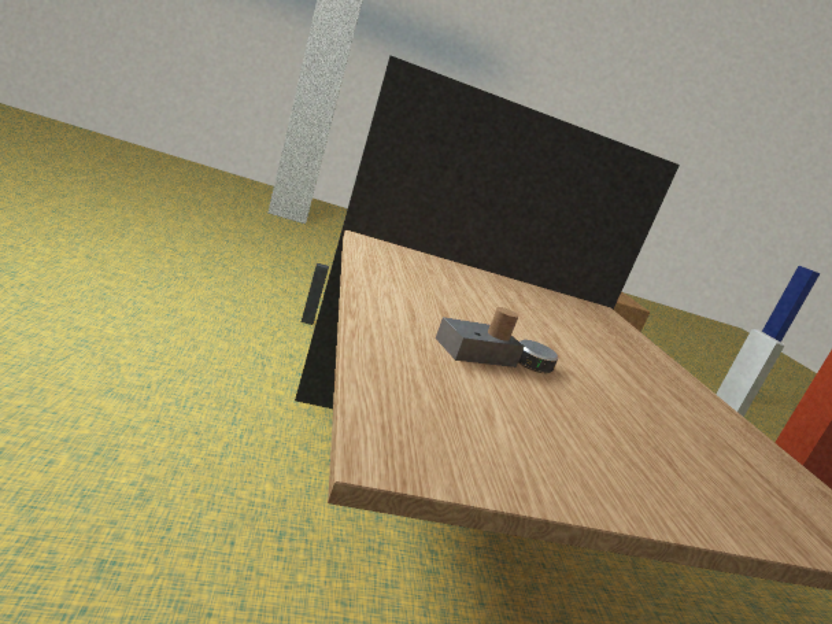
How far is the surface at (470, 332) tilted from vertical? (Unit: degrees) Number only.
89
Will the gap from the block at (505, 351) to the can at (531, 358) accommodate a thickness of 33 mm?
no
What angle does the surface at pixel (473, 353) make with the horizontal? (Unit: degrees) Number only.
90
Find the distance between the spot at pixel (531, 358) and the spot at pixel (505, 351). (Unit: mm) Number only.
66
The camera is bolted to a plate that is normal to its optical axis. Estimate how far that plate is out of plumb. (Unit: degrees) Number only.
18
